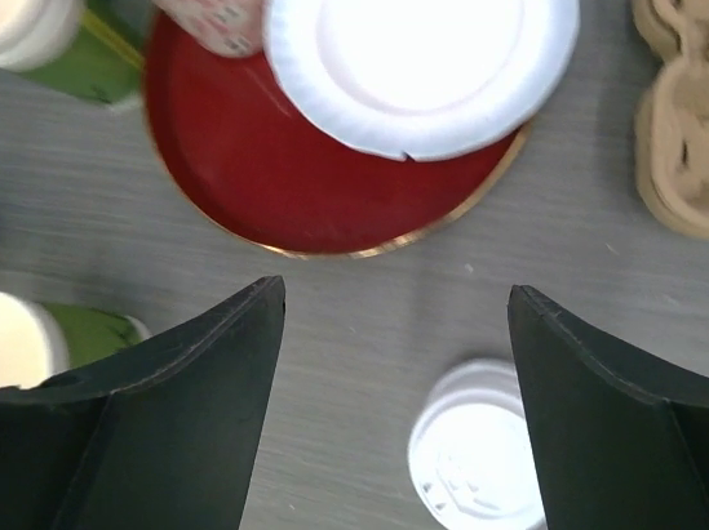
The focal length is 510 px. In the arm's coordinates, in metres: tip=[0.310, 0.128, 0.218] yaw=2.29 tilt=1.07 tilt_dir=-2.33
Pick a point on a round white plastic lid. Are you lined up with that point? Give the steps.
Round white plastic lid: at (469, 454)
Spot straight below the gripper: (449, 318)
Offset right in the image ≈ 0.014 m
Offset up in the image ≈ -0.078 m
Image right, in the arm's axes = (cos(yaw), sin(yaw)) = (cos(2.29), sin(2.29)) = (-0.659, 0.752)
Image up, in the arm's axes = (-sin(yaw), cos(yaw)) = (-0.752, -0.659)
Move = offset right × image right + offset up × image up = 0.014 × (-0.659, 0.752) + (-0.078) × (-0.752, -0.659) = (0.049, 0.062) m
Goal = tip + move = (0.310, 0.128) + (0.049, 0.062) = (0.359, 0.190) m
Length of the move = √(0.049² + 0.062²) = 0.079 m
Lined up (within 0.02 m)? 0.079 ≥ 0.02, so no
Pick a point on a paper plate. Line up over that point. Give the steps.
Paper plate: at (417, 41)
Spot straight below the gripper: (449, 318)
Offset right in the image ≈ -0.016 m
Offset up in the image ≈ 0.192 m
Image right, in the arm's axes = (cos(yaw), sin(yaw)) = (cos(2.29), sin(2.29)) = (-0.659, 0.752)
Image up, in the arm's axes = (-sin(yaw), cos(yaw)) = (-0.752, -0.659)
Move = offset right × image right + offset up × image up = -0.016 × (-0.659, 0.752) + 0.192 × (-0.752, -0.659) = (-0.134, -0.139) m
Goal = tip + move = (0.310, 0.128) + (-0.134, -0.139) = (0.176, -0.011) m
Length of the move = √((-0.134)² + (-0.139)²) = 0.193 m
Lined up before moving (within 0.02 m)? 0.193 ≥ 0.02, so no
